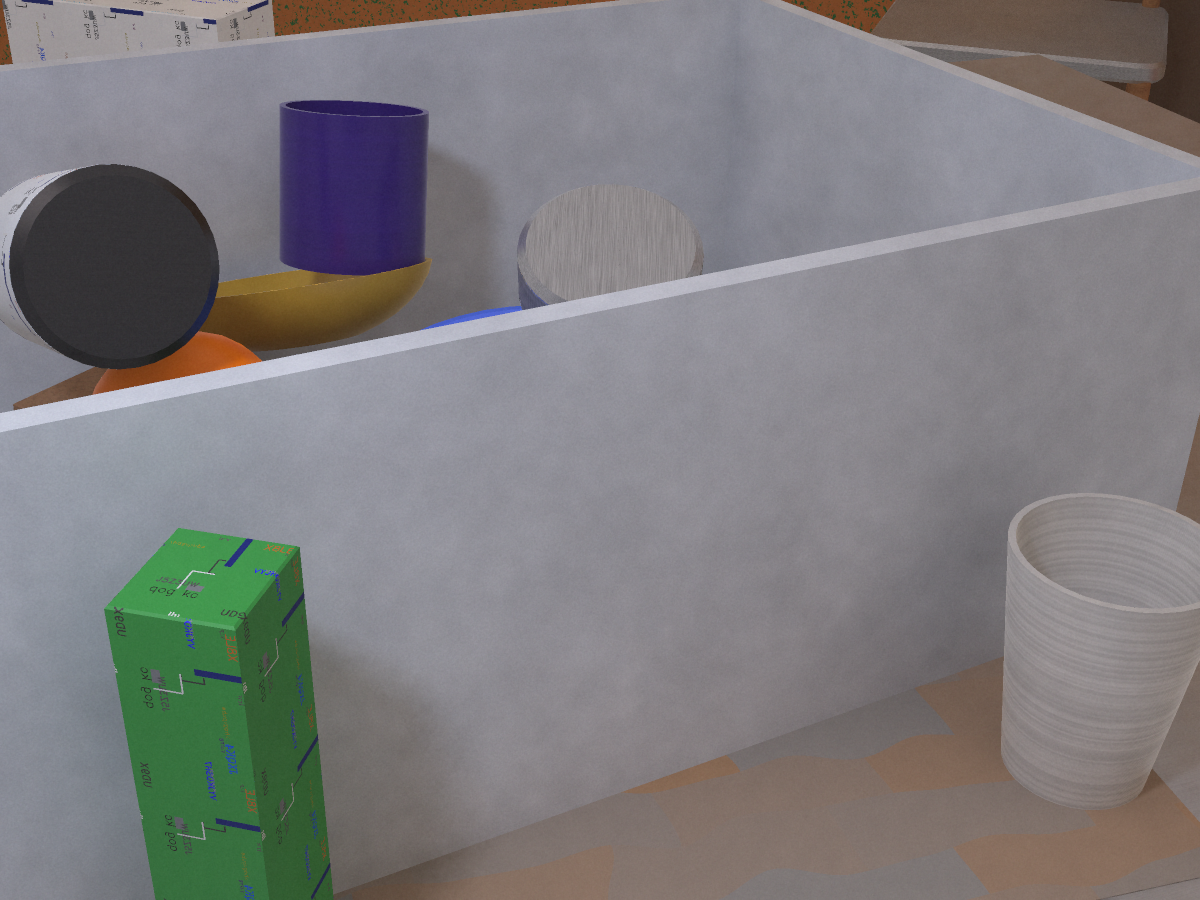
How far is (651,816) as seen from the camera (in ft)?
1.996

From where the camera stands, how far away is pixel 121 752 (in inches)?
19.46

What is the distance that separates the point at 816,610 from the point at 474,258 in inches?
15.30

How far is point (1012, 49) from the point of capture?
2.243m

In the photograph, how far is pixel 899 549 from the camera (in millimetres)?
636

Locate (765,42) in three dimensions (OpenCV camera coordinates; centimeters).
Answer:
(10.1, -24.9, 91.8)

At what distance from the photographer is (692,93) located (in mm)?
947

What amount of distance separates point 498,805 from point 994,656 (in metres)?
0.255

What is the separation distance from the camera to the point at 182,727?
426mm

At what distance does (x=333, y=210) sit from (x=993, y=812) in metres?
0.414

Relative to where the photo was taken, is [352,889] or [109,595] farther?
[352,889]

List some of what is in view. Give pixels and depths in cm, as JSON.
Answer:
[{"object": "cup", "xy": [1095, 654], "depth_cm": 56.9}, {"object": "bowl", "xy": [309, 306], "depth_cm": 72.2}]

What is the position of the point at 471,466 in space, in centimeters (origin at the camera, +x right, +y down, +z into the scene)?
(-4.4, 0.6, 51.0)

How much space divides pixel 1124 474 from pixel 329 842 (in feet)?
1.277

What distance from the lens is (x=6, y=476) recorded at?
0.433 metres

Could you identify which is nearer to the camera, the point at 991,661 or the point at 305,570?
the point at 305,570

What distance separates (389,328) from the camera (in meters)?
0.919

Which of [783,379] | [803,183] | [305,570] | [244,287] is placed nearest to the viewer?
[305,570]
